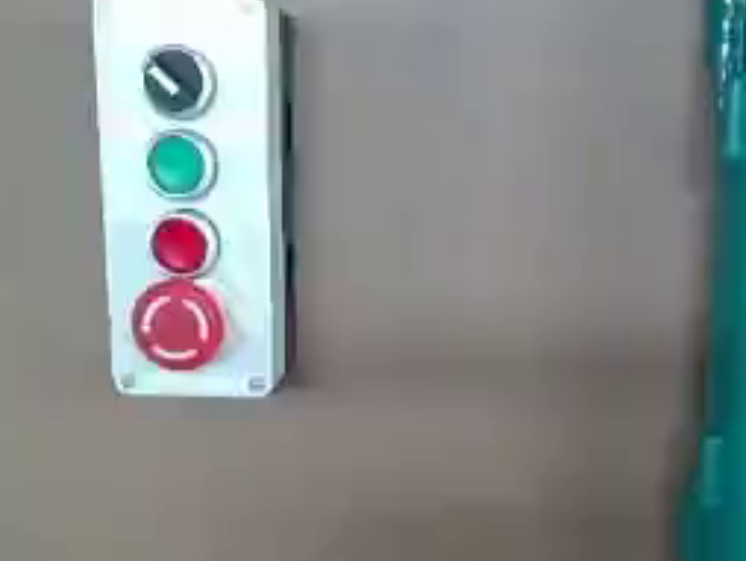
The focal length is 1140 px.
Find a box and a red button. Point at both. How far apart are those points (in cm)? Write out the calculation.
Box: at (189, 195), depth ≈ 47.6 cm
Red button: at (177, 327), depth ≈ 47.9 cm
Offset in the image plane ≈ 5.5 cm
Depth offset = 47.9 − 47.6 = 0.3 cm
Distance = √(offset in the image plane² + depth offset²) = √(5.5² + 0.3²) = 5.5 cm
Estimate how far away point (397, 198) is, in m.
0.547
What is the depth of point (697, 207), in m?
0.549
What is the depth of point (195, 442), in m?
0.581
